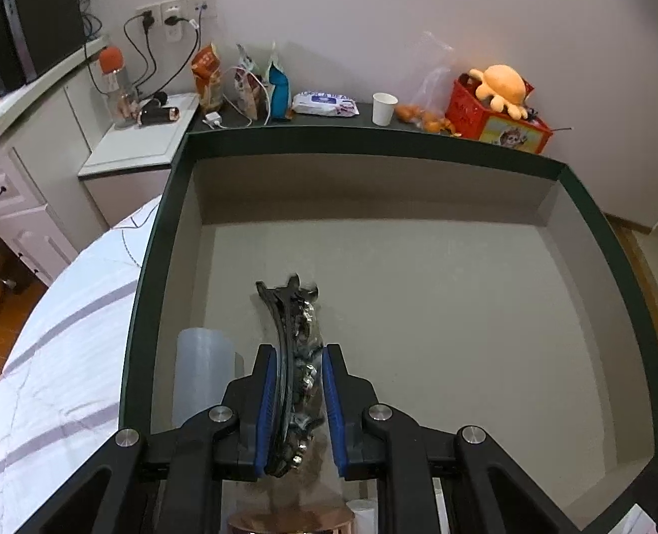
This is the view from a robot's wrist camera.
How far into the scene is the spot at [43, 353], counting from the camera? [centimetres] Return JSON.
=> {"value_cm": 12}
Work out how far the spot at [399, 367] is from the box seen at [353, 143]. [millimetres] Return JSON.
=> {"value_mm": 122}
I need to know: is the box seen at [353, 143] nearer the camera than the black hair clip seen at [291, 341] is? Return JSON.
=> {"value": false}
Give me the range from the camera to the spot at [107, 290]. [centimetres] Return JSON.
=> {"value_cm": 15}
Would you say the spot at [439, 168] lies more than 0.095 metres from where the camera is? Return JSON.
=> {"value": true}
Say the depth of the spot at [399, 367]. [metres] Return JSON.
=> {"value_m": 0.14}
